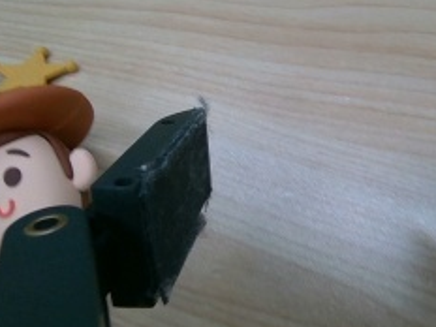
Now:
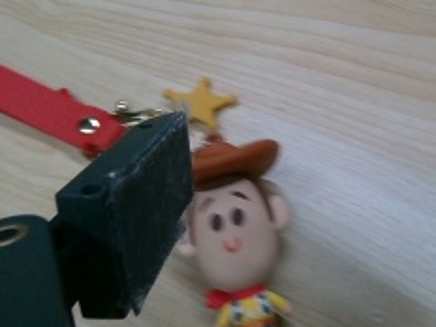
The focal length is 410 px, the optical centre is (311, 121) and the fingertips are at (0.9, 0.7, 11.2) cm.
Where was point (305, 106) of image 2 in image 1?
[154, 64]
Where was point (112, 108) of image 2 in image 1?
out of view
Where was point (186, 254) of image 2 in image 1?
out of view
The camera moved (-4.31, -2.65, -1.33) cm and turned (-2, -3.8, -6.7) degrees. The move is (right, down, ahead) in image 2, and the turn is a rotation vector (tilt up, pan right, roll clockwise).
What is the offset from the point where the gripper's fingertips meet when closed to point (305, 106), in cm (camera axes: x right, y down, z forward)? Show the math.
In image 1: (154, 64)
Lens distortion: small
Without the rotation = (154, 64) rotated by (2, 3.8, 6.7) degrees = (192, 35)
Parallax in x = 192 − 305 = -113 px
Pixels from centre = 192 − 311 = -119 px
Depth = (focal length × move right − pixels from centre × move ahead) / parallax = (410 × (-4.31) − (-119) × (-1.33)) / (-113) = (-1767.1 − 158.27) / (-113) = -1925.37 / (-113) = 17.0 cm
Right of the camera = (x − centre x) × depth / focal length = (305 − 311) × 17.0 / 410 = -0.2 cm
Down from the camera = (y − centre y) × depth / focal length = (106 − 121) × 17.0 / 410 = -0.6 cm
Offset = (right, down, depth) − fingertips = (-0.2, -0.6, 17.0) − (0.9, 0.7, 11.2) = (-1.1, -1.3, 5.8) cm
Between the fingers? no
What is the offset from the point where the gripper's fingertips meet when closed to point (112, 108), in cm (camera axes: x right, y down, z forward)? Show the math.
In image 1: out of view, so can't triangulate
Depth by eye ≈ 16.8 cm
Right of the camera = (x − centre x) × depth / focal length = (112 − 311) × 16.8 / 410 = -8.2 cm
Down from the camera = (y − centre y) × depth / focal length = (108 − 121) × 16.8 / 410 = -0.5 cm
Offset = (right, down, depth) − fingertips = (-8.2, -0.5, 16.8) − (0.9, 0.7, 11.2) = (-9.1, -1.2, 5.6) cm
Between the fingers? no
